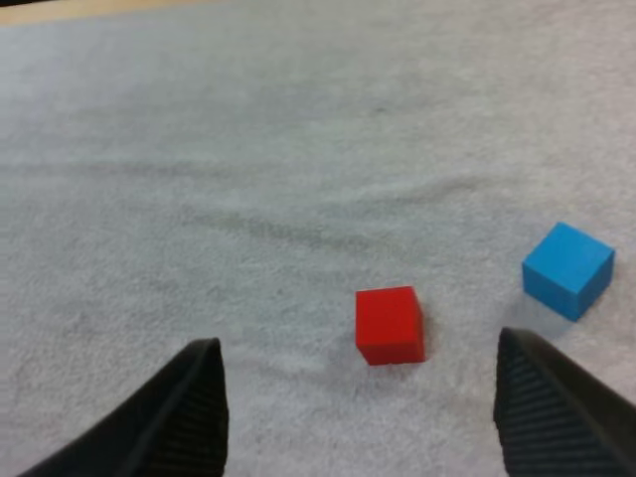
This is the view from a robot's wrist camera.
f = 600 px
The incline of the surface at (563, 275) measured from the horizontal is 4°.
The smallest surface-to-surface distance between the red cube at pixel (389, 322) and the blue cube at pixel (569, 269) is 2.7 inches.
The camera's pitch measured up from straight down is 37°.
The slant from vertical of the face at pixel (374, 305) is 86°.
